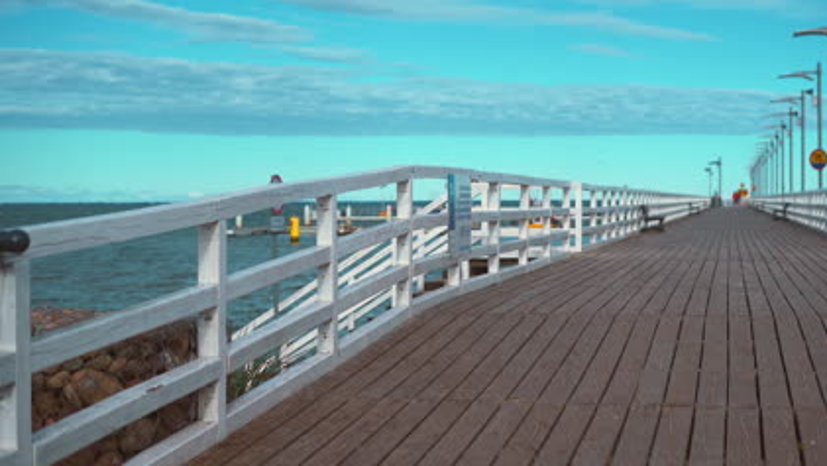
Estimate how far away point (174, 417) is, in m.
5.93
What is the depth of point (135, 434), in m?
5.90
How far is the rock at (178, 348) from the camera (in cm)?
665.6
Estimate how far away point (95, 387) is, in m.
6.35
